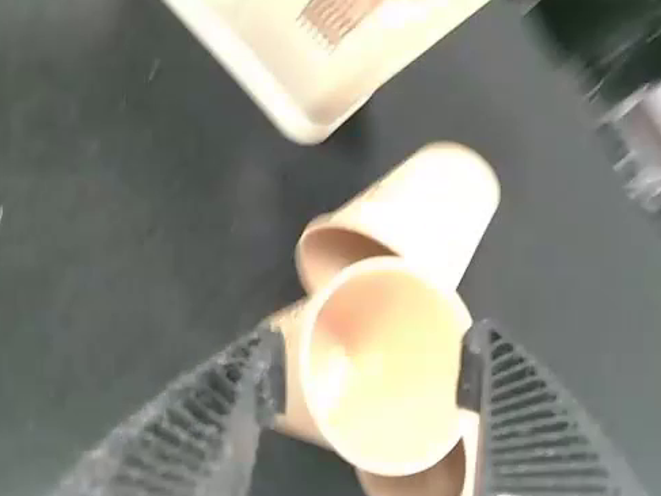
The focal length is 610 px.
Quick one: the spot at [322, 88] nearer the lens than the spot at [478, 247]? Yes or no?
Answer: Yes.
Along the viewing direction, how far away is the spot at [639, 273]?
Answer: 400 mm.
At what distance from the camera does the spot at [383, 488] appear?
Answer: 295 mm.
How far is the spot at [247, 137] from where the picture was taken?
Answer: 294 mm.
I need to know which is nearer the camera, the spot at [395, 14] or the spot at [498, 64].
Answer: The spot at [395, 14].
